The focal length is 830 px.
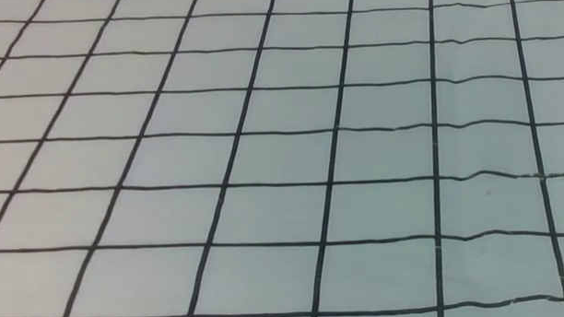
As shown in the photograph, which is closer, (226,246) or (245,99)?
(226,246)

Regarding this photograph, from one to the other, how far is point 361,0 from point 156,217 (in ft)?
0.68

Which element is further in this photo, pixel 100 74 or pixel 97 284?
pixel 100 74

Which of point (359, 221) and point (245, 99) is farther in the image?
point (245, 99)

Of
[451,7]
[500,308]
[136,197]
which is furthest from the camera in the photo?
[451,7]

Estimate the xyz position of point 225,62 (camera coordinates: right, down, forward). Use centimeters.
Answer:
(-2.9, -5.1, 45.8)

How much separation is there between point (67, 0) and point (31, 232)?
0.691ft

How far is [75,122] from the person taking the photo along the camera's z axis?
426 mm

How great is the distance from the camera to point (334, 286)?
0.32 m

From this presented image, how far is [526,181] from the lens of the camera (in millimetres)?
351

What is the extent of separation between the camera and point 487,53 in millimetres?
436

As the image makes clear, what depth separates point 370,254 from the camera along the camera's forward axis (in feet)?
1.07

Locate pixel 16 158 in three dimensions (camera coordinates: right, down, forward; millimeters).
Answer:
(-121, 1, 407)

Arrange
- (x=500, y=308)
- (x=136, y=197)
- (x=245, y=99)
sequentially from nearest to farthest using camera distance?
(x=500, y=308) → (x=136, y=197) → (x=245, y=99)

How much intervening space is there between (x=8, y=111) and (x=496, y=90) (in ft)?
0.79

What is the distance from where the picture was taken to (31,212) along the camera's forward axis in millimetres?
373

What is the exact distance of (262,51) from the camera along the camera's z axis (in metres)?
0.46

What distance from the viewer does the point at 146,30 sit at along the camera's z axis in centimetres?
49.2

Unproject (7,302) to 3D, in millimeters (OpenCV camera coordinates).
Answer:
(-103, 55, 331)

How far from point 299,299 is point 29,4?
1.000 ft

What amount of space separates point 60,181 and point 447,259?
0.18 m

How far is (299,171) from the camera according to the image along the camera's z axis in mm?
375

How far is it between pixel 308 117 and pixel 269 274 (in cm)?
10.6
